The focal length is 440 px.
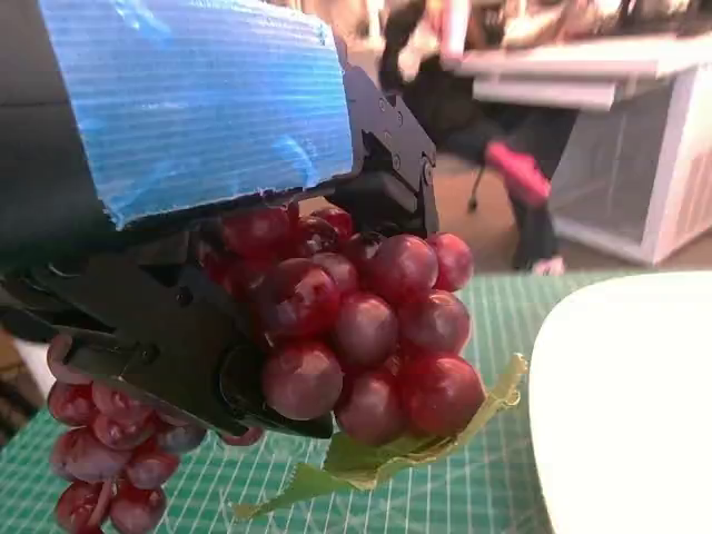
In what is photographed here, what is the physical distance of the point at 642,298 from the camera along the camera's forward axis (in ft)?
0.814

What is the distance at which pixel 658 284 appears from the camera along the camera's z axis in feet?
0.818

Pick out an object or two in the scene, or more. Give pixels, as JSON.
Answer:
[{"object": "mat", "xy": [477, 490]}, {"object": "grapes", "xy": [356, 323]}, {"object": "leaf", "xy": [378, 457]}]
